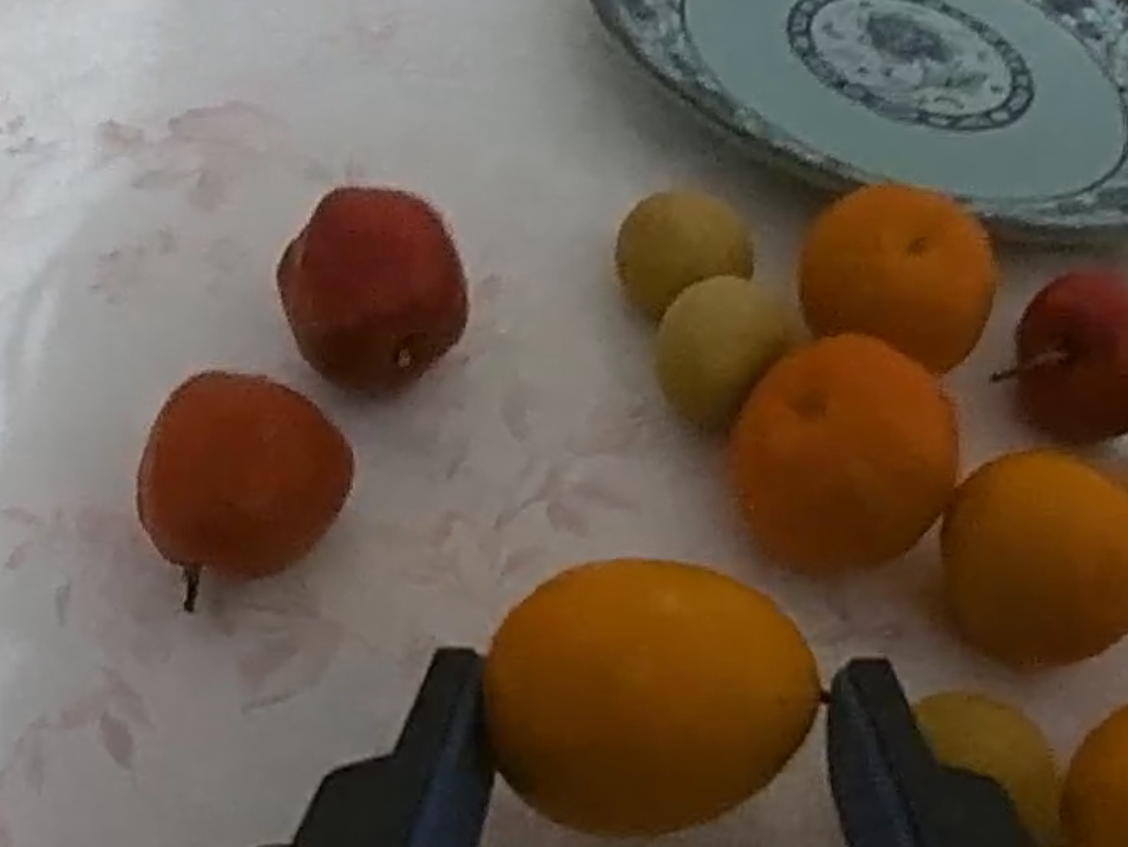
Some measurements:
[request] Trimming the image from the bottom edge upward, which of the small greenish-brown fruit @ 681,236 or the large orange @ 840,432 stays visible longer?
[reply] the small greenish-brown fruit
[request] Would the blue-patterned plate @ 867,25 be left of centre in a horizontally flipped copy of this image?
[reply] yes
